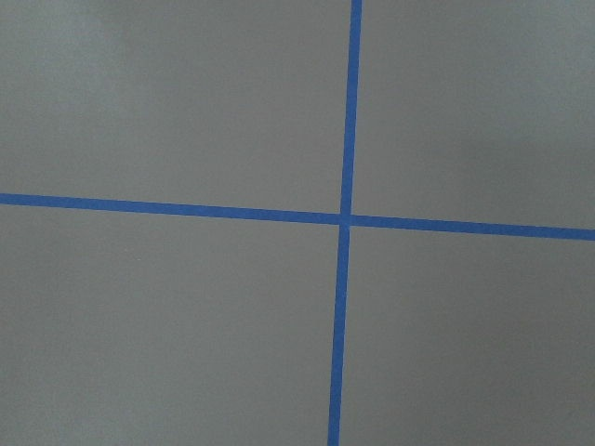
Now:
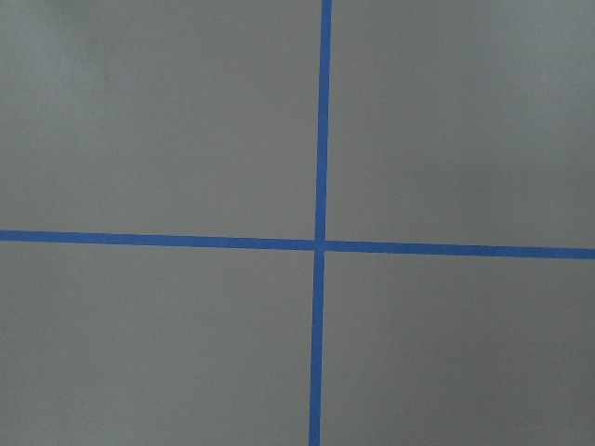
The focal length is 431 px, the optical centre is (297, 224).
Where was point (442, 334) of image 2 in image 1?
[467, 315]
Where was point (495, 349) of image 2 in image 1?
[521, 331]
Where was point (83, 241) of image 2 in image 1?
[102, 208]
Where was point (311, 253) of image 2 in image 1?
[336, 227]
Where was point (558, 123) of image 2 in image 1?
[594, 101]
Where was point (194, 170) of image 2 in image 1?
[218, 139]
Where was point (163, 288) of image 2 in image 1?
[183, 259]
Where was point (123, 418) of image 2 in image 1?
[139, 389]
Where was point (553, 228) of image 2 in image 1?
[585, 209]
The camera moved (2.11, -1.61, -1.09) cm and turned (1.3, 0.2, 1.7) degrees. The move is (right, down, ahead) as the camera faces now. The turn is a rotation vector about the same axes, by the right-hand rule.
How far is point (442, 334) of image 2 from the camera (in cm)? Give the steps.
Match in image 1: (467, 315)
Lens distortion: small
With the camera's turn undone = (467, 315) rotated by (-1.3, -0.2, -1.7) degrees = (469, 320)
Disparity in x = 469 - 442 = 27 px
Pixels from centre = 469 - 297 = 172 px
Depth = (focal length * move right - pixels from centre * move ahead) / disparity = (431 * 2.11 - 172 * (-1.09)) / 27 = (909.41 - (-187.48)) / 27 = 1096.89 / 27 = 40.6 cm
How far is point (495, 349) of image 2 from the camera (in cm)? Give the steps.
Match in image 1: (521, 331)
Lens distortion: small
With the camera's turn undone = (521, 331) rotated by (-1.3, -0.2, -1.7) degrees = (524, 335)
Disparity in x = 524 - 495 = 29 px
Pixels from centre = 524 - 297 = 227 px
Depth = (focal length * move right - pixels from centre * move ahead) / disparity = (431 * 2.11 - 227 * (-1.09)) / 29 = (909.41 - (-247.43)) / 29 = 1156.84 / 29 = 39.9 cm
